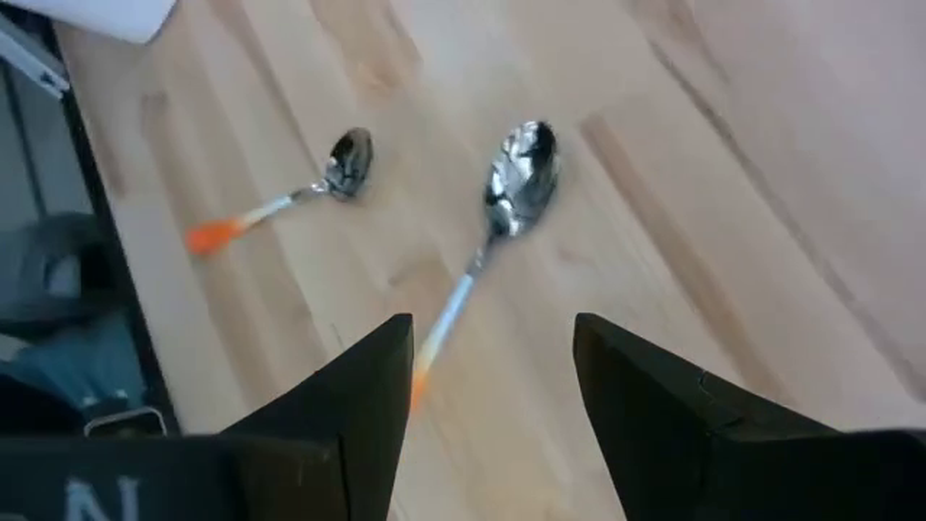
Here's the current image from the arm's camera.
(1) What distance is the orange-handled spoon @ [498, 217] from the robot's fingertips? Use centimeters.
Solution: Around 11.2cm.
